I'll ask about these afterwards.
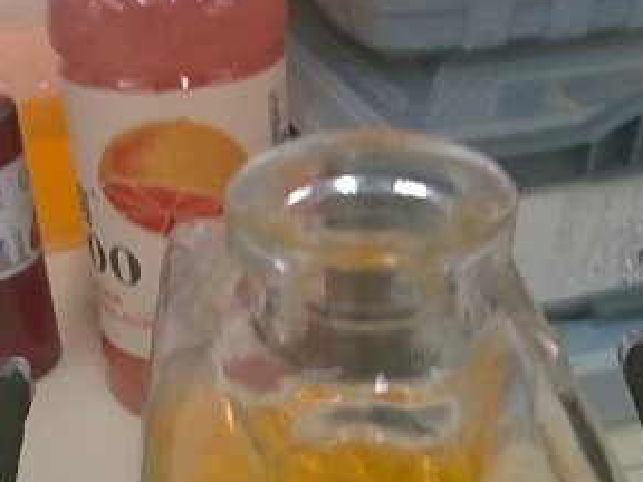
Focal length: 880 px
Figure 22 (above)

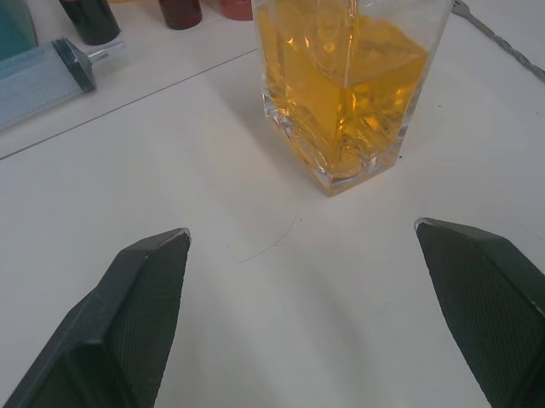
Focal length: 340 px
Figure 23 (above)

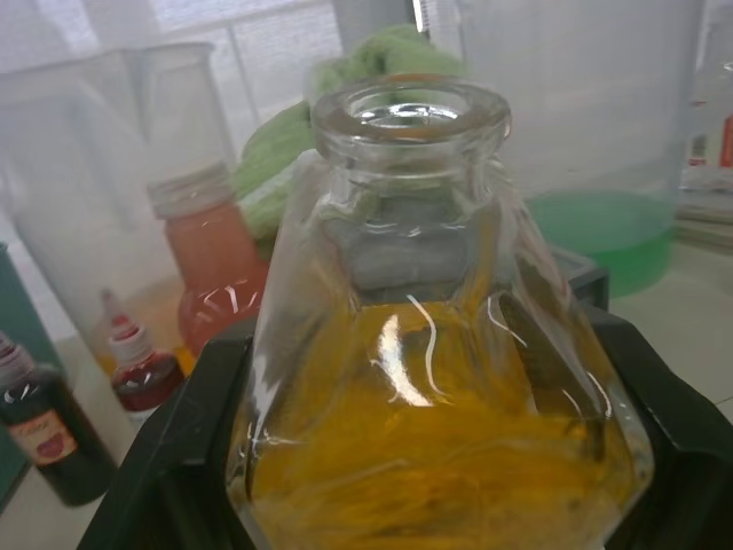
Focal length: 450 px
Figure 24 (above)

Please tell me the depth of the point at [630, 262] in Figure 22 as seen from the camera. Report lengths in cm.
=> 24.5
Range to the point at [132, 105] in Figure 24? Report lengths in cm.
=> 27.4
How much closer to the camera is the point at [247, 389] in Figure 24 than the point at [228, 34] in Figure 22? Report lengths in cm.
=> 15.9
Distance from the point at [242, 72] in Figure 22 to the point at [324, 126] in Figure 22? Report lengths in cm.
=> 2.6
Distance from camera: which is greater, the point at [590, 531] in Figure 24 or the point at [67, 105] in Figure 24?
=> point at [67, 105] in Figure 24
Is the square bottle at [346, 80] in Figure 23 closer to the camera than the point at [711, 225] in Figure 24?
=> Yes.
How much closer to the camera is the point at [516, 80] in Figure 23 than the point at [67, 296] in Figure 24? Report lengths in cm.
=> 6.5
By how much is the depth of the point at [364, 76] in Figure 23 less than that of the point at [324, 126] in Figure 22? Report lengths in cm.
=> 8.9
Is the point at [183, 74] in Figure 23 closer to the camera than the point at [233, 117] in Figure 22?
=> No.
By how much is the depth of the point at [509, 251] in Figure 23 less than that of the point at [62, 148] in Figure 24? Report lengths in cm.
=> 19.7
